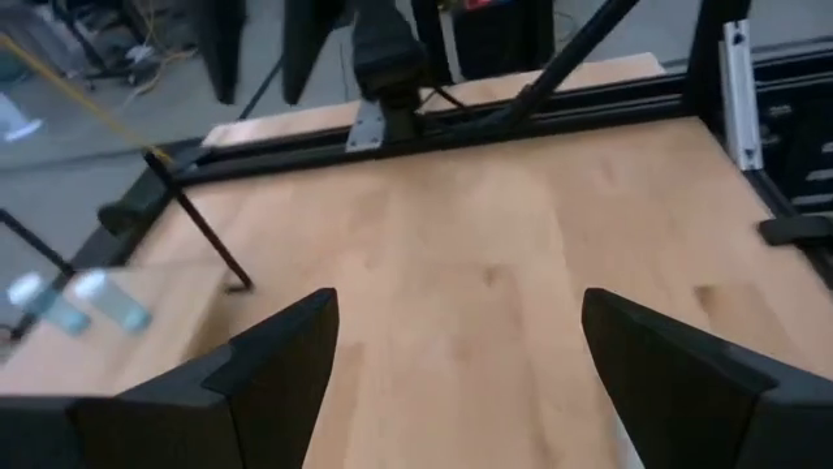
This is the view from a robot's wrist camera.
Query: Which way should the end effector shift to line up with the white cap located at <27, 285>, left or right?
Result: Easy: left.
Query: Would the hand remain short of the white cap located at <27, 285> following a 390 millimeters forward move along its axis?
Result: no
